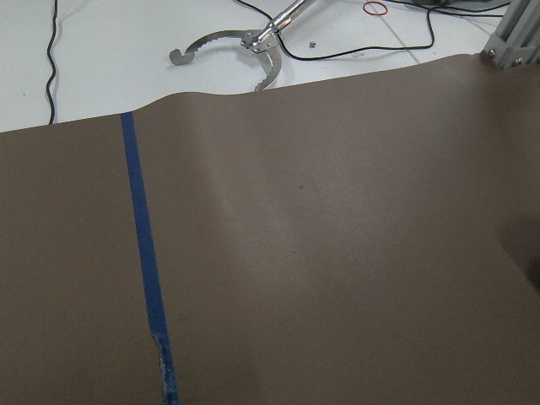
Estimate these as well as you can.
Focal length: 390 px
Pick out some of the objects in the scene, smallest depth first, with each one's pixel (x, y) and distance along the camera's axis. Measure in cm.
blue tape strip: [157, 321]; 23.9 cm
brown paper sheet: [372, 238]; 28.1 cm
small gray metal part: [176, 56]; 53.5 cm

